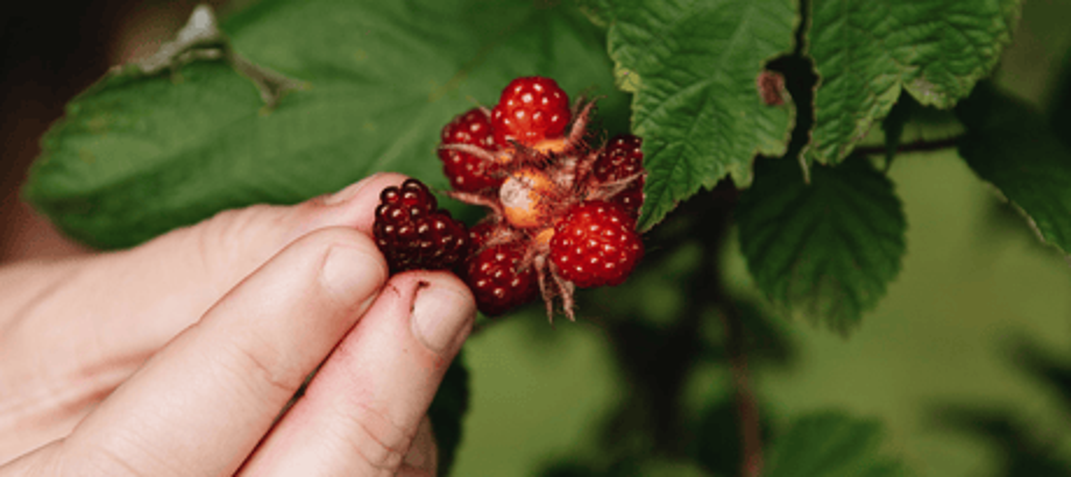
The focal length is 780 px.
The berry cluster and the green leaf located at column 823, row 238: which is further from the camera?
The green leaf

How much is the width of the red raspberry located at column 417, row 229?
0.6 inches

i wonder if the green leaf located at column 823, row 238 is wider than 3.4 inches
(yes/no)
No

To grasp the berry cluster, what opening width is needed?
1.7 inches

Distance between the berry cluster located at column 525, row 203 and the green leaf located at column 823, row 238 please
2.7 inches

